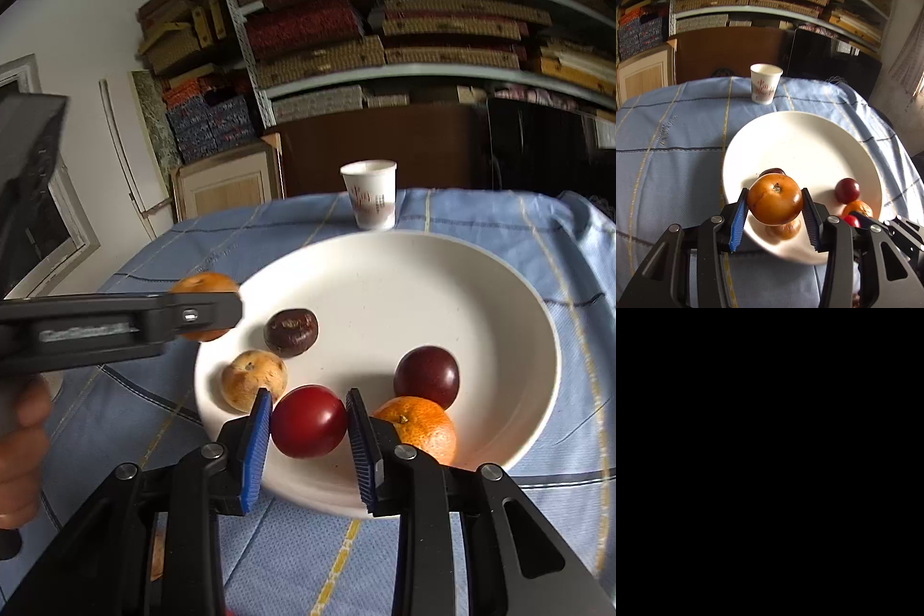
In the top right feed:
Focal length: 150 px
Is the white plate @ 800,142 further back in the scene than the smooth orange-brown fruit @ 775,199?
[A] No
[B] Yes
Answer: B
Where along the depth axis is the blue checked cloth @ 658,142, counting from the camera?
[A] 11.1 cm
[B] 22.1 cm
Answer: B
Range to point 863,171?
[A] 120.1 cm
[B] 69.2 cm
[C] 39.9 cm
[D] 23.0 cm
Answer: D
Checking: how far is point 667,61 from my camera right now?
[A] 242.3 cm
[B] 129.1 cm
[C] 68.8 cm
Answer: C
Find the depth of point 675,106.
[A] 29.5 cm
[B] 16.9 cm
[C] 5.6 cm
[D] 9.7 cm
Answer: A
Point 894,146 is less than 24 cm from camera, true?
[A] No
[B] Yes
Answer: A
